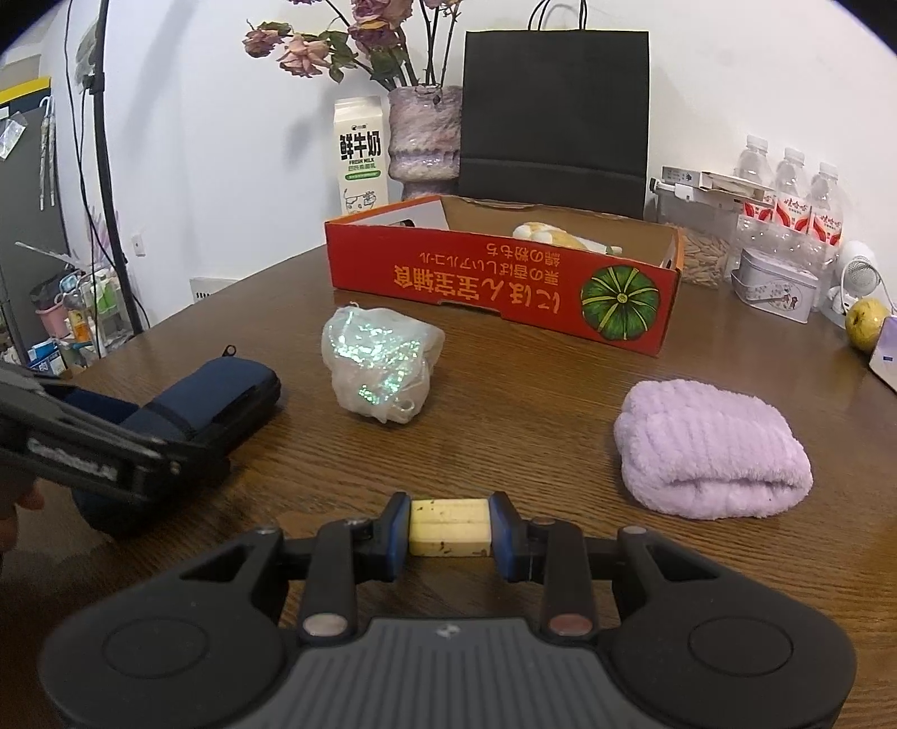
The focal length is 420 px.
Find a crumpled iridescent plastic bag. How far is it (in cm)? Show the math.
Position in the image: (382, 359)
Opposite edges: (320, 344), (430, 380)
Size in pixels = sqrt((430 - 320)**2 + (380 - 344)**2) = 116 px
Physical size ~ 5.7 cm
Distance from the camera = focal length * physical size / size in pixels = 420 * 5.7 / 116 = 20.6 cm
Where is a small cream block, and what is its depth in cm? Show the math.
Position in the image: (449, 519)
Opposite edges: (450, 499), (450, 557)
Size in pixels = 557 - 499 = 58 px
Physical size ~ 2.0 cm
Distance from the camera = focal length * physical size / size in pixels = 420 * 2.0 / 58 = 14.5 cm
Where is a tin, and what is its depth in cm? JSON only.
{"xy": [777, 292], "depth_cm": 37.7}
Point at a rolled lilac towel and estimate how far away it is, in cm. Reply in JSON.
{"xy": [710, 449], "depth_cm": 14.6}
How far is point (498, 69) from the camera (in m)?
0.41
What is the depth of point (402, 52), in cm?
40.8
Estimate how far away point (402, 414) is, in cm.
20.8
